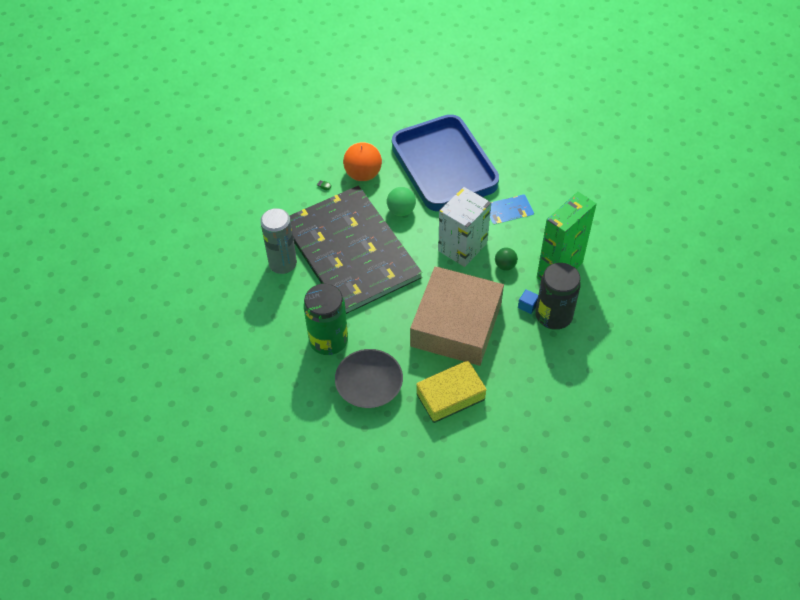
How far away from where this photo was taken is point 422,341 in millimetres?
1737

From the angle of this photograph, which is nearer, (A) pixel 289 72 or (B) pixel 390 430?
(B) pixel 390 430

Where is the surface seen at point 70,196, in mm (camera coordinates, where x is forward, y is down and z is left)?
(1975, -206, 655)

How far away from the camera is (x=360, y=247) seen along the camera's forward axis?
6.141ft

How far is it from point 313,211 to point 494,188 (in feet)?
1.177

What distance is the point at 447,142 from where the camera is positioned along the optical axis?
2044 mm

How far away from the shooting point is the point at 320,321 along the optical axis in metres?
1.664

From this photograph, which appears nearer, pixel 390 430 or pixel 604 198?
pixel 390 430

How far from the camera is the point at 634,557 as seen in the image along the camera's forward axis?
153.9cm

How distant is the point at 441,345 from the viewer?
1.727 m

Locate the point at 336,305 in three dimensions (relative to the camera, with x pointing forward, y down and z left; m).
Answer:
(1.660, 0.009, 0.106)

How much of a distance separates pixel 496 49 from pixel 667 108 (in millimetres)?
398

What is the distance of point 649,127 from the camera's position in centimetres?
206.6

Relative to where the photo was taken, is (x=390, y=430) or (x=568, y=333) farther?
(x=568, y=333)

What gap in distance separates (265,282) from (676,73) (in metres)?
1.015

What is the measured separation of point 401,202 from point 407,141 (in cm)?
20.9

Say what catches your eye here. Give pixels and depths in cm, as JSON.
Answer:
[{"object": "card", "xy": [510, 209], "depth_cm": 194.2}, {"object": "tray", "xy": [444, 160], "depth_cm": 201.5}]

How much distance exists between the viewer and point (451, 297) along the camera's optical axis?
1753 millimetres
